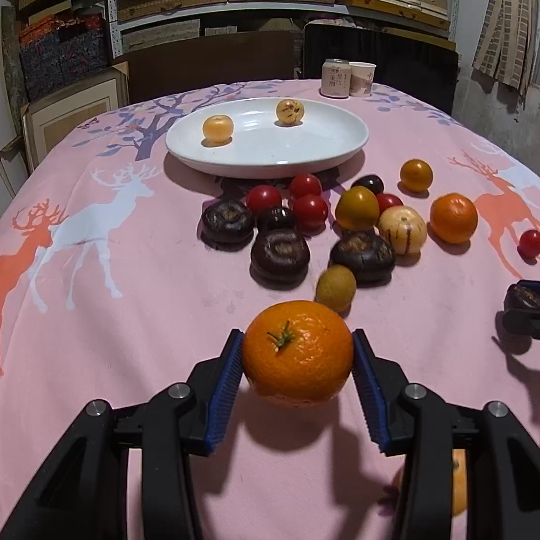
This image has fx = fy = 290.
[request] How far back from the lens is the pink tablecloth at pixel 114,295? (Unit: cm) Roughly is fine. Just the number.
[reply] 18
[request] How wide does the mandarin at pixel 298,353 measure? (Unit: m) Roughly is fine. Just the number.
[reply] 0.04
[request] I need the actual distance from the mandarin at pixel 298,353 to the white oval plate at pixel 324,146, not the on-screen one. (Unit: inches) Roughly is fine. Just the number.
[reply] 12
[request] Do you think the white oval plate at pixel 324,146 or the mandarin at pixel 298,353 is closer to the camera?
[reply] mandarin
